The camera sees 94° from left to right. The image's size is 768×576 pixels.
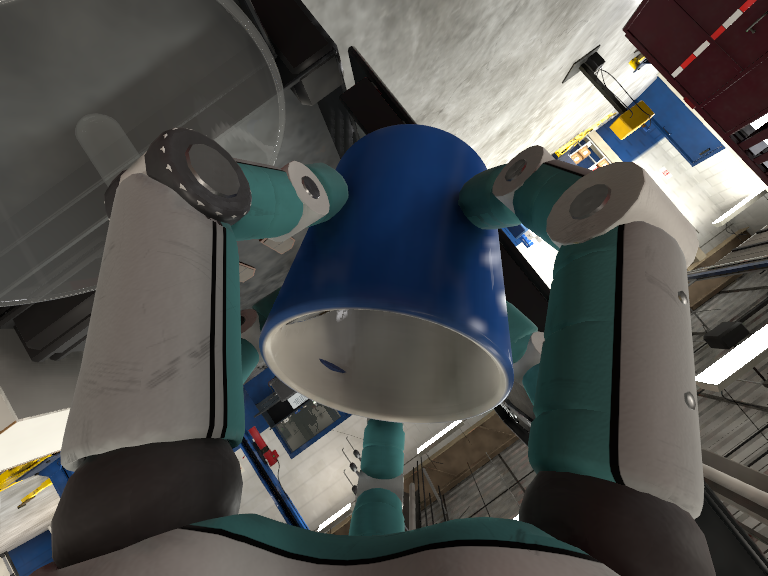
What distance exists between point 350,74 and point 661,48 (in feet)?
9.178

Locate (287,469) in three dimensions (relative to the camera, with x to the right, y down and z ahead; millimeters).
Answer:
(-2251, 4234, 8392)

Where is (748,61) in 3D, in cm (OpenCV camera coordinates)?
(252.7, -157.0, 249.4)

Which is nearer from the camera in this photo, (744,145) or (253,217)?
(253,217)

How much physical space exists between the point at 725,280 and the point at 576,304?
1083.3cm

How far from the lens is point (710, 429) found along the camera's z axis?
15.838 feet

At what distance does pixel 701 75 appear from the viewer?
279.5 cm

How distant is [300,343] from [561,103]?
573.7cm

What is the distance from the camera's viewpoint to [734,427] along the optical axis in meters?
4.605

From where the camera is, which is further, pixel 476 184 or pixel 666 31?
pixel 666 31

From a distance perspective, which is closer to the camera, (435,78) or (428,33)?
(428,33)

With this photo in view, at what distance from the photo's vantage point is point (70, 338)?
0.314 m

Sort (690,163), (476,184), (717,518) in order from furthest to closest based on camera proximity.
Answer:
(690,163) > (717,518) > (476,184)

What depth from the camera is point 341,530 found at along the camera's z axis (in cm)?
800.0

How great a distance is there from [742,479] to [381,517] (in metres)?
4.380

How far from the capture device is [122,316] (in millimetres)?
45

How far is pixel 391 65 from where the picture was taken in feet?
6.411

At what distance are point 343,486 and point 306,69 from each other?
932.9 centimetres

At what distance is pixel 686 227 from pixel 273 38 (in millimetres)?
291

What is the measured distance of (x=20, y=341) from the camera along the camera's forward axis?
337 millimetres

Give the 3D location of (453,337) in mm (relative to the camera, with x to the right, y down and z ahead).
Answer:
(30, 21, 153)

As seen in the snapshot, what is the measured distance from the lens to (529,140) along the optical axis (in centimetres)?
539.2

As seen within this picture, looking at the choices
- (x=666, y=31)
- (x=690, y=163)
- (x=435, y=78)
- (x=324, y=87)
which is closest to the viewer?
(x=324, y=87)
